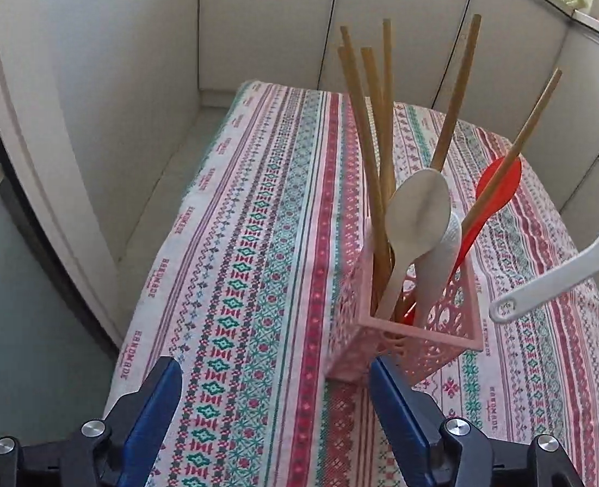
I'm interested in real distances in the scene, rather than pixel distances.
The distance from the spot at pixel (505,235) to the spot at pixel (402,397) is 411 millimetres.
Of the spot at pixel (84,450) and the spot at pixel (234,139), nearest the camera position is the spot at pixel (84,450).
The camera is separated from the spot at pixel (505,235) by 403 millimetres.
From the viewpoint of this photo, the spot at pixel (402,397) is 87 millimetres away.
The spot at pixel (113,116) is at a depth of 526 millimetres.
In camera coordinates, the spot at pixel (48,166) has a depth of 215 millimetres.
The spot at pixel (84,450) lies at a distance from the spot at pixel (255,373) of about 185 millimetres.
